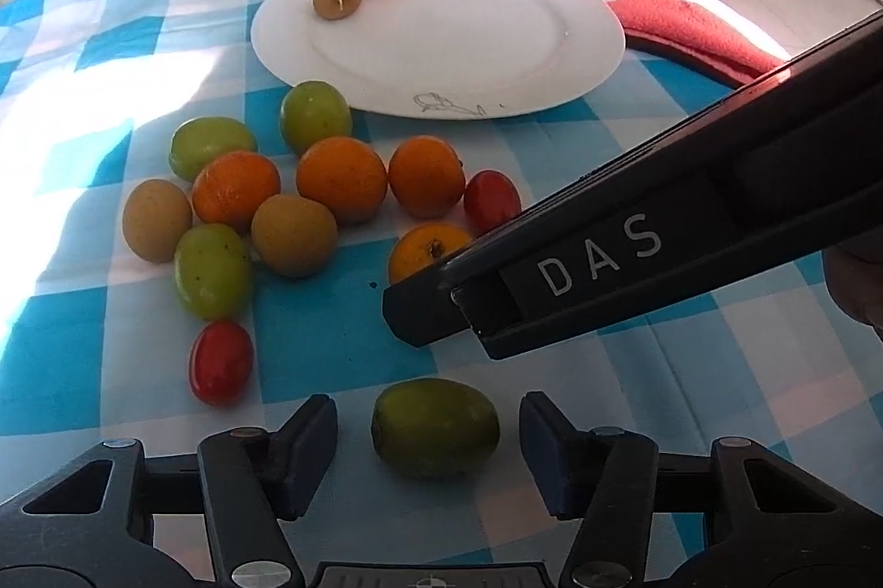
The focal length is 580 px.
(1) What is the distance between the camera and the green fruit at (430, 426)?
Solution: about 0.15 metres
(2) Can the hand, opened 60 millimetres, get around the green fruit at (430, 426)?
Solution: yes
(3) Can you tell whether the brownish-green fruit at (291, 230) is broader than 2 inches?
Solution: no
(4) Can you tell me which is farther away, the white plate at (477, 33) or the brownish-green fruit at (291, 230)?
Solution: the white plate
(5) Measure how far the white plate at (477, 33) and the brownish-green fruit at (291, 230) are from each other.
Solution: about 0.18 metres
